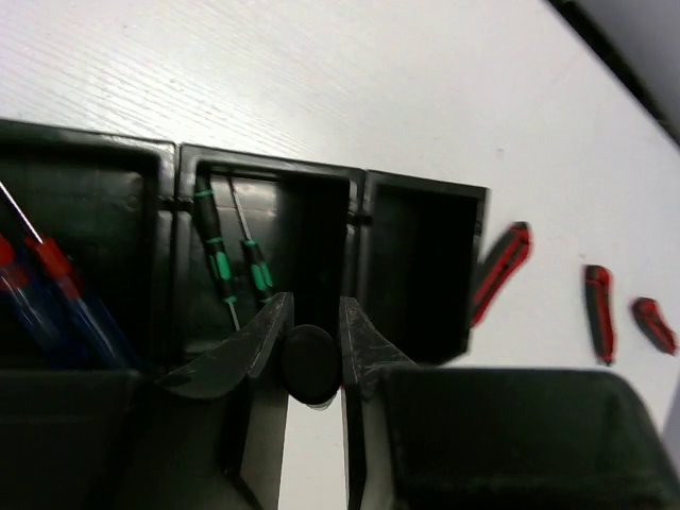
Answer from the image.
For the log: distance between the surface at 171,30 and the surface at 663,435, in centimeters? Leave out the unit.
93.9
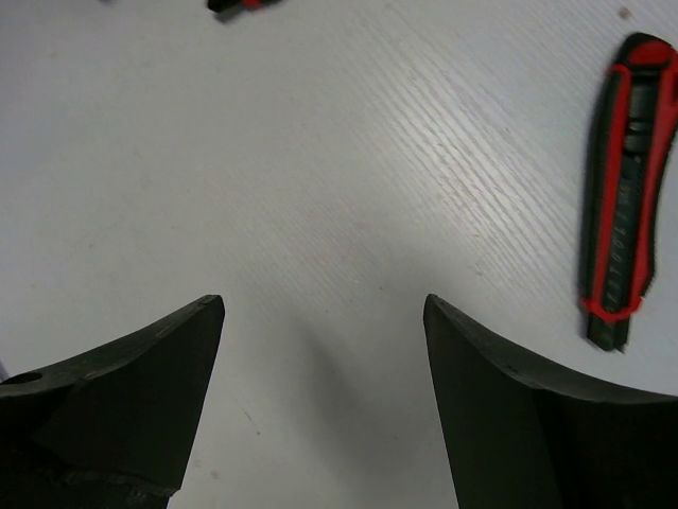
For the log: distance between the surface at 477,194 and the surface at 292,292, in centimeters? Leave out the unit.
12.9
